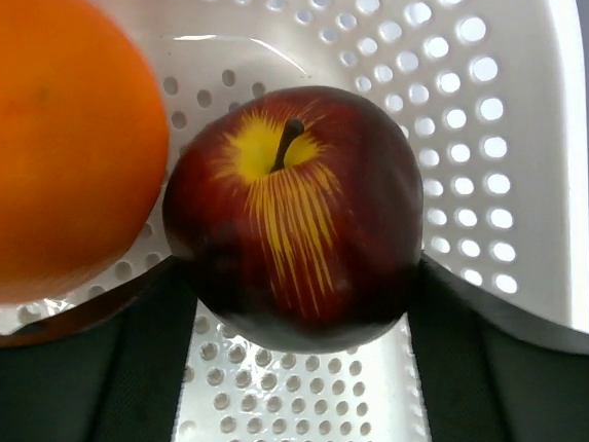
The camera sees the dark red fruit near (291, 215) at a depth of 9.3 cm.
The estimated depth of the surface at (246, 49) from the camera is 15.4 cm.
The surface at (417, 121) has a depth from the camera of 15.7 cm.
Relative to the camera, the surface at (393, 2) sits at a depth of 13.4 cm.
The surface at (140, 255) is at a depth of 14.8 cm.
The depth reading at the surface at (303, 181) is 9.4 cm.
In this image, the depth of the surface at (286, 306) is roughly 9.5 cm.
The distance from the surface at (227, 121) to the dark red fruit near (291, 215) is 3.6 cm.
